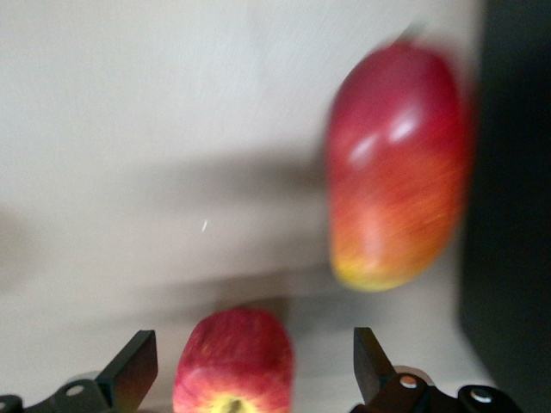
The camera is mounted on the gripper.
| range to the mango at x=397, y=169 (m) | 0.133 |
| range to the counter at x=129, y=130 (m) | 0.184 |
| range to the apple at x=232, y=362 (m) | 0.161 |
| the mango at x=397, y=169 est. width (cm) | 6.2 |
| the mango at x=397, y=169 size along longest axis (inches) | 4.3 |
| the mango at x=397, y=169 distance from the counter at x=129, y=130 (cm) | 14.2 |
